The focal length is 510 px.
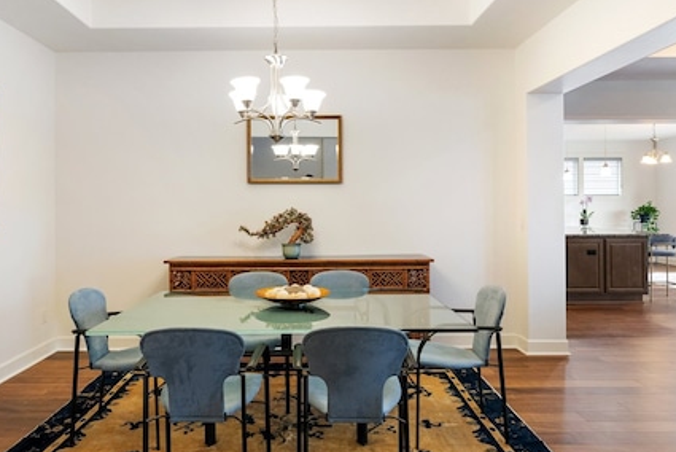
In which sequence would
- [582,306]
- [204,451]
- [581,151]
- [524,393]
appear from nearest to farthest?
[204,451], [524,393], [582,306], [581,151]

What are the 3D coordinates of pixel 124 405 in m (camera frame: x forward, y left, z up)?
(3.37, 1.43, -1.19)

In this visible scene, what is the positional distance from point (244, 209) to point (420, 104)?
1.87 metres

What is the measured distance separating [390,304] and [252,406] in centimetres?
114

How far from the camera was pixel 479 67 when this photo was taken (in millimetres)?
4629

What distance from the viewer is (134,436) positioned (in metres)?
2.88

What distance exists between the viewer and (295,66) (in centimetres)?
452

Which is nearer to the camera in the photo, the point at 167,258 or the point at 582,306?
the point at 167,258

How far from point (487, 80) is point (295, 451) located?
11.6 ft

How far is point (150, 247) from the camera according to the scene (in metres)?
4.53

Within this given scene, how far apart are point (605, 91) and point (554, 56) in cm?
266

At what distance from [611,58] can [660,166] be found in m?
9.49

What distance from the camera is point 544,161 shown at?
4.47 meters

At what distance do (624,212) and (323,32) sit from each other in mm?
9690

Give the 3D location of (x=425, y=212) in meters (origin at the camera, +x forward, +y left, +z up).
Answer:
(4.66, -0.79, 0.13)

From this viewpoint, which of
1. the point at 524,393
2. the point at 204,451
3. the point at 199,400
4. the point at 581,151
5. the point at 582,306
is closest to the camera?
the point at 199,400

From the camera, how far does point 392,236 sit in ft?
15.3

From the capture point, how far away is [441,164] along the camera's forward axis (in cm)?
466

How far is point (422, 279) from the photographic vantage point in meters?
4.22

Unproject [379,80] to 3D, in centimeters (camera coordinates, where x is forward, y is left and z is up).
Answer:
(459, -37, 133)

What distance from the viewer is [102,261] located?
4512mm

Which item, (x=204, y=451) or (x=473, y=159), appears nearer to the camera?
(x=204, y=451)

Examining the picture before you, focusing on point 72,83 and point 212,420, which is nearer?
point 212,420
